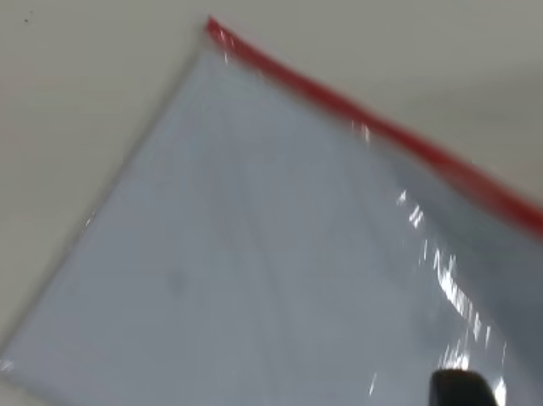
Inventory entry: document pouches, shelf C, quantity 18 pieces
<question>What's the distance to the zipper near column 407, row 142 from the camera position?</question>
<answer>About 47.8 centimeters</answer>
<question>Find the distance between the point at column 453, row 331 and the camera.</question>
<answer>About 44.0 centimeters</answer>
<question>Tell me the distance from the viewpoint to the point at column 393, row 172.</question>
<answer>About 47.2 centimeters</answer>
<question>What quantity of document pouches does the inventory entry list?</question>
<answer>18 pieces</answer>
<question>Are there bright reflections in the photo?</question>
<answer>Yes, there are.</answer>
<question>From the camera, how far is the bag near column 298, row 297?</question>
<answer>About 44.5 centimeters</answer>
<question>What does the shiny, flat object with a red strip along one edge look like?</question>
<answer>A plastic zip bag or pouch.</answer>
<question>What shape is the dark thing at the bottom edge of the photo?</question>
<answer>It is a blunt shape with rounded top corners.</answer>
